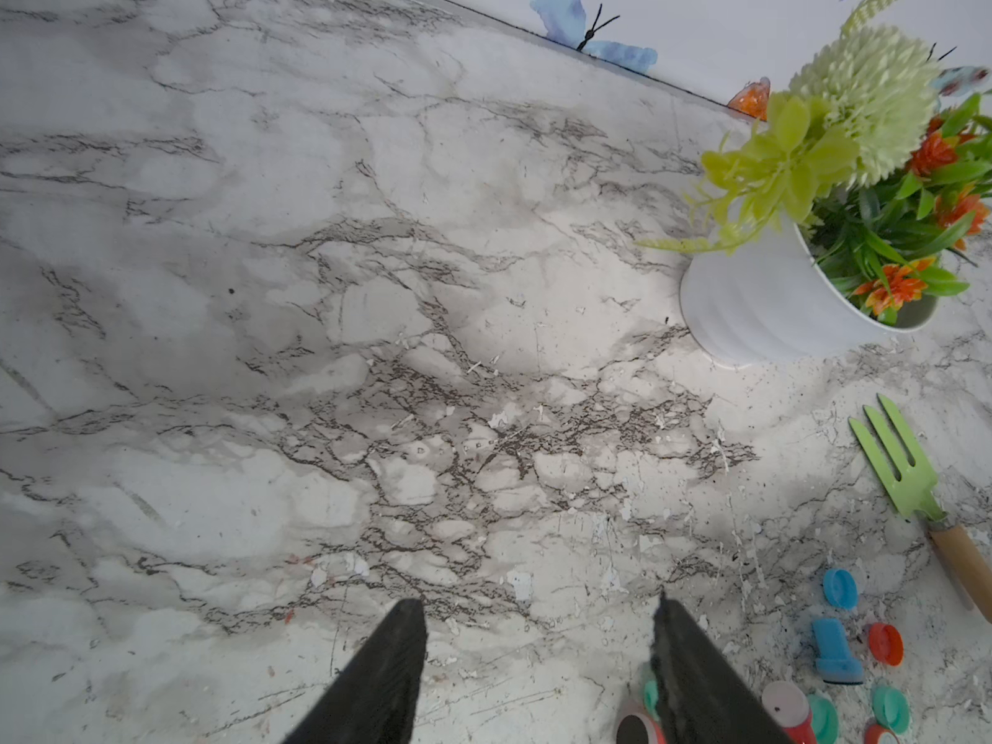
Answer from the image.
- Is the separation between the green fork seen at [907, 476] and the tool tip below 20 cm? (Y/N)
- N
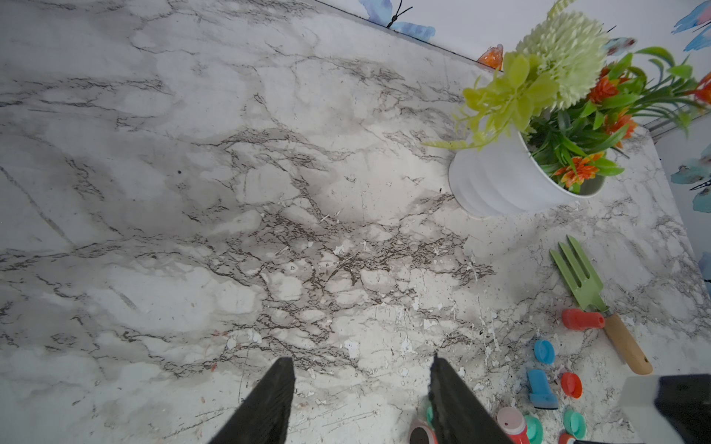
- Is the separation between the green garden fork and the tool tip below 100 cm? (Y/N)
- Y
